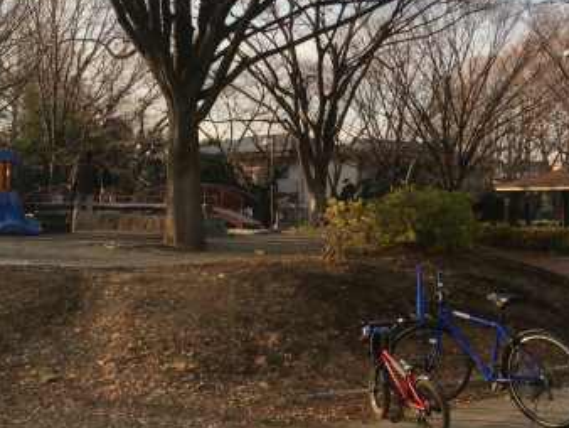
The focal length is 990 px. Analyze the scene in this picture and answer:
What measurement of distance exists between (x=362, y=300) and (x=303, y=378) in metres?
1.80

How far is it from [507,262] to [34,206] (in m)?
15.9

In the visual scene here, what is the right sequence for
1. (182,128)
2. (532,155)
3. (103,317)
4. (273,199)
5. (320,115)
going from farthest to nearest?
(532,155) → (273,199) → (320,115) → (182,128) → (103,317)

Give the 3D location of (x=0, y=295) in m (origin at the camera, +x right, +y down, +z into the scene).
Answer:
(-2.67, 0.77, 9.30)

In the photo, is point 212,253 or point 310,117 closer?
point 212,253

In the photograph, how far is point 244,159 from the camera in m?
60.5

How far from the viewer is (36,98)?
39.4m

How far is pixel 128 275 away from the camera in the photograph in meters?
10.3

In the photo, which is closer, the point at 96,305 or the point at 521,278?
the point at 96,305

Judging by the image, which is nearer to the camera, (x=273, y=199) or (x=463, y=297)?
(x=463, y=297)

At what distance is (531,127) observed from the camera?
4431 centimetres

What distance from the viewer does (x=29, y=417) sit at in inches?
275

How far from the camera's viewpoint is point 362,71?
3027 cm

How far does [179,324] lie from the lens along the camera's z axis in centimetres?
880

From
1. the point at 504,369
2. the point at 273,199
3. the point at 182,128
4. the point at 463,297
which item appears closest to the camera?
the point at 504,369

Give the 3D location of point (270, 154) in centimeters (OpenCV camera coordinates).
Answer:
(-72, -298, 4913)

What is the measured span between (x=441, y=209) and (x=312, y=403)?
17.6 feet

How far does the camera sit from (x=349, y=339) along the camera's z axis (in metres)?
8.97

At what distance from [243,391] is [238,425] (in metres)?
0.84

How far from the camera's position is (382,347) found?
6957mm

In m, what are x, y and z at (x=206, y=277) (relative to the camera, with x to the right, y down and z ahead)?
(-0.80, 0.64, 10.15)

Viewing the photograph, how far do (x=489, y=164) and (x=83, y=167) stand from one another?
24.9 m

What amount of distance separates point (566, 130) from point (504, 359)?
40.0 metres
